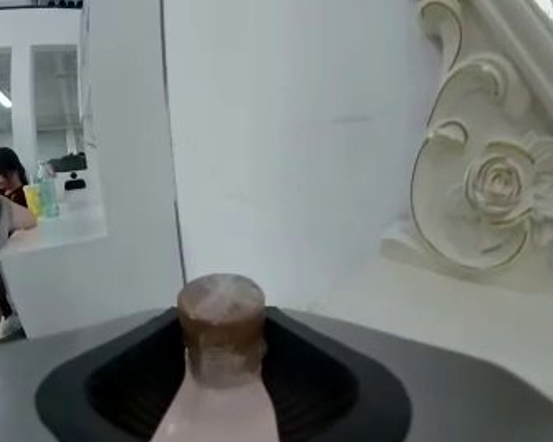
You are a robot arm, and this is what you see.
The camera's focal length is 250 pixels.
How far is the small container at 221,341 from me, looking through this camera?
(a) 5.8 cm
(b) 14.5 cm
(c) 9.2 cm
(c) 9.2 cm

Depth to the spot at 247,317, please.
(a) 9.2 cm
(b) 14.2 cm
(a) 9.2 cm

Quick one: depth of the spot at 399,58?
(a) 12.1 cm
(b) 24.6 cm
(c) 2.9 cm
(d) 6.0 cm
(b) 24.6 cm

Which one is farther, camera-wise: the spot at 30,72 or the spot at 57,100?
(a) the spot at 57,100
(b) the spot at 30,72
(a) the spot at 57,100

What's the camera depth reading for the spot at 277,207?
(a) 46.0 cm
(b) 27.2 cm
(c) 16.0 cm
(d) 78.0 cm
(a) 46.0 cm

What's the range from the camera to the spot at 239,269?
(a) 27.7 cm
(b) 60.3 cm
(b) 60.3 cm

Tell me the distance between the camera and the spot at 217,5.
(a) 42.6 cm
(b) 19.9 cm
(a) 42.6 cm

